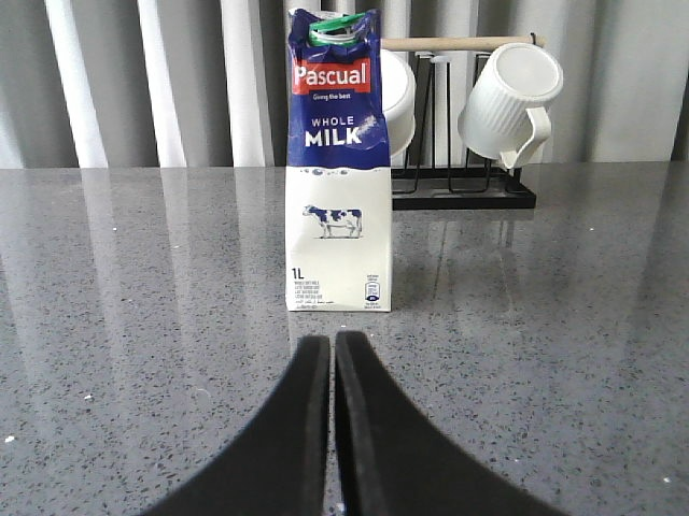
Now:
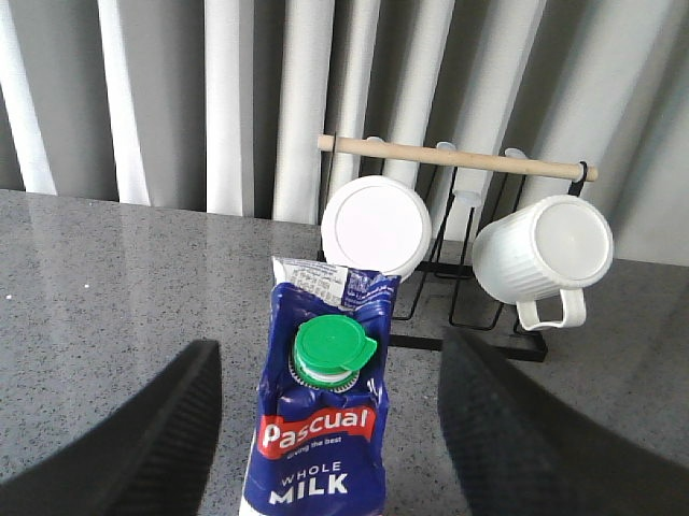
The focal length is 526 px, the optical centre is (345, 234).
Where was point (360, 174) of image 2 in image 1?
hidden
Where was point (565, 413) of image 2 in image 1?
on the gripper
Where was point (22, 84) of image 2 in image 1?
[79, 68]
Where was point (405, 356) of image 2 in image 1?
[414, 212]
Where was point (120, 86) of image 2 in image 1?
[156, 58]
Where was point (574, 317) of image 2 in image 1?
[541, 129]
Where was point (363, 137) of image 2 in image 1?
hidden
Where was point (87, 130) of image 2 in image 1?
[131, 110]
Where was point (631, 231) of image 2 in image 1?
[602, 136]
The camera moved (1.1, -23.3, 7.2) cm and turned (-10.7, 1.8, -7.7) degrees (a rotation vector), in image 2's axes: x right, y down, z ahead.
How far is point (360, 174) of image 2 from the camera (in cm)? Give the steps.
Match in image 1: hidden, so can't triangulate
Estimated depth ≈ 60.5 cm
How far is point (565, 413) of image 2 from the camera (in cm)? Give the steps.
Match in image 1: it moves with the camera, so can't triangulate
Estimated depth ≈ 8.1 cm
